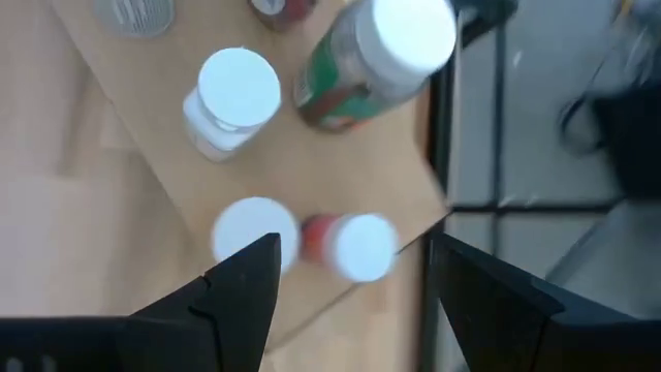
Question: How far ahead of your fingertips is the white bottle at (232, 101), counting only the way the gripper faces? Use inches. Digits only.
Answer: 2.8

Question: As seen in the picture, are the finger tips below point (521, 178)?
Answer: Yes

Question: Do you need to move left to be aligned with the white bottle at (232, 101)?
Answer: Yes

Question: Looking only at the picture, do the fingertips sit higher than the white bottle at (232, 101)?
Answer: No

